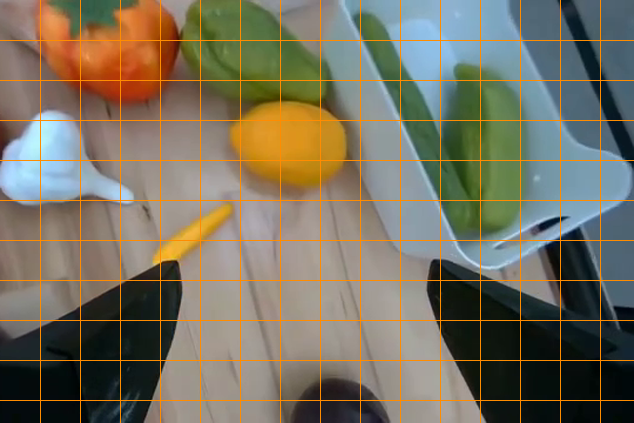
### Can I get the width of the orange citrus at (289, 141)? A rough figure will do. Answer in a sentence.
The orange citrus at (289, 141) measures 2 inches across.

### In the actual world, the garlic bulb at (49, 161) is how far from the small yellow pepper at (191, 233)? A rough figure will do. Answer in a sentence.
The direct distance between the garlic bulb at (49, 161) and the small yellow pepper at (191, 233) works out to 4 inches.

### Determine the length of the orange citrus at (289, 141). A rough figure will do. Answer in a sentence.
The longest side of the orange citrus at (289, 141) is approximately 3 inches.

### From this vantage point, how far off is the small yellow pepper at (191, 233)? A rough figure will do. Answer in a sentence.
The small yellow pepper at (191, 233) sits 10 inches from the camera.

